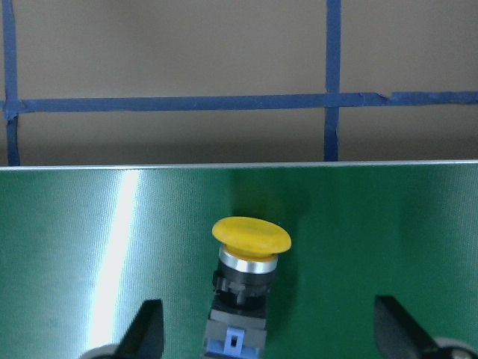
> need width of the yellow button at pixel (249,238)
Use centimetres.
2.2
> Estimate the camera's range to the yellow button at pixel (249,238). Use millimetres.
177
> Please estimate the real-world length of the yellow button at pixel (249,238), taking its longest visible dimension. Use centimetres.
4.1
